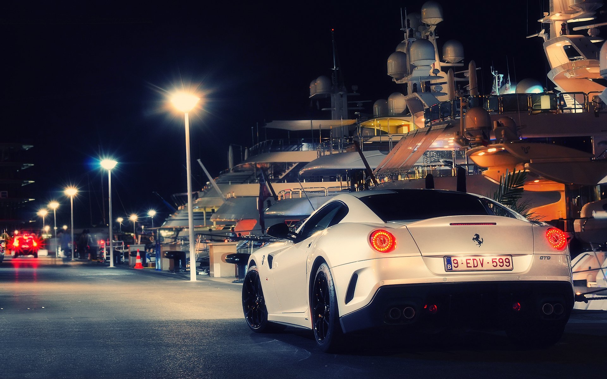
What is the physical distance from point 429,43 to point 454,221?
34549 millimetres

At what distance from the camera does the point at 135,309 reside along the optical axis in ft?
37.5

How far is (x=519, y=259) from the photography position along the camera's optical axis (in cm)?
596

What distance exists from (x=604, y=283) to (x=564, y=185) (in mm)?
19554

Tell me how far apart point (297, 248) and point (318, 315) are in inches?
34.4

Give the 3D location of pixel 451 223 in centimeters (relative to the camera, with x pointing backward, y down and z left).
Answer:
(-600, 26, -115)

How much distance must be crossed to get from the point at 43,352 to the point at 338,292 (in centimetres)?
267

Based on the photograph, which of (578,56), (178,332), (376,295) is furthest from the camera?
(578,56)

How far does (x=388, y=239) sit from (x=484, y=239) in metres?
0.76

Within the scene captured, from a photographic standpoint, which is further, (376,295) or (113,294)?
(113,294)

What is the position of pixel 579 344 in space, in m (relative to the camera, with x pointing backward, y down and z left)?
(-6.79, 1.37, -2.44)

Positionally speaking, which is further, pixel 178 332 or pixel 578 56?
pixel 578 56

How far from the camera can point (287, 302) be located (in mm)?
7422

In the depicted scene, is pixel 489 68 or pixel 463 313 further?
pixel 489 68

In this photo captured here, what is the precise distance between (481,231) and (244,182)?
58.6 m

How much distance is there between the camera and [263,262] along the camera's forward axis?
8188 millimetres

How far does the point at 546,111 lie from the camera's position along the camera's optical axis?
28516mm

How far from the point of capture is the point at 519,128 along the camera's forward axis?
2798 centimetres

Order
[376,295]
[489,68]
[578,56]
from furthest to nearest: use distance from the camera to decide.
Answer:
[489,68] → [578,56] → [376,295]

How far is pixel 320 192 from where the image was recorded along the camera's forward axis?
1790 inches

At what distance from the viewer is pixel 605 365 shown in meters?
5.70

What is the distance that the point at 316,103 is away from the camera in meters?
64.8

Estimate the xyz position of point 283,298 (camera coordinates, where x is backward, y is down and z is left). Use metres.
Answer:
(-7.51, 1.07, 0.20)
